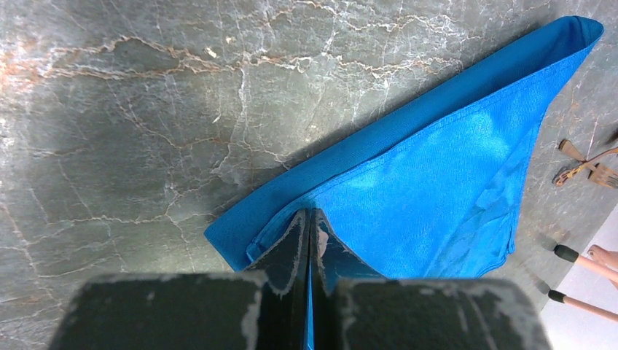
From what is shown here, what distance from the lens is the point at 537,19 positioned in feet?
0.61

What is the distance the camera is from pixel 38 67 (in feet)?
0.26

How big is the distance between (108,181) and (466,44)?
0.17m

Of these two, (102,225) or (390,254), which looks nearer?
(102,225)

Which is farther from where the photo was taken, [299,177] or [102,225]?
[299,177]

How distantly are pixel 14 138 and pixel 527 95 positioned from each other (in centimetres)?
22.6

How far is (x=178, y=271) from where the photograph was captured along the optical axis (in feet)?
0.42

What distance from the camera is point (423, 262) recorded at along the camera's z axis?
22.2cm

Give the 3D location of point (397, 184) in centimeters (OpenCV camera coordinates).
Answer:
(4.4, 0.4, 16.6)

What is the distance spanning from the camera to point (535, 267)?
0.46 m

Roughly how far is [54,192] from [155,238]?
35 mm

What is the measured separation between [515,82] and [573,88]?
0.441 feet

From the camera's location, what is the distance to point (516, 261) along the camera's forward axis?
392mm

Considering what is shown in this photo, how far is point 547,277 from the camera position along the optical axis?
0.55m

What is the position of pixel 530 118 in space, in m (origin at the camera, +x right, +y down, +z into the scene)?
(0.132, -0.035, 0.191)

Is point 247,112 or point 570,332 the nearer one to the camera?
point 247,112

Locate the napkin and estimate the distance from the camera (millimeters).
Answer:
[437,175], 179 millimeters

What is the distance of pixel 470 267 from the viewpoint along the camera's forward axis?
297 mm
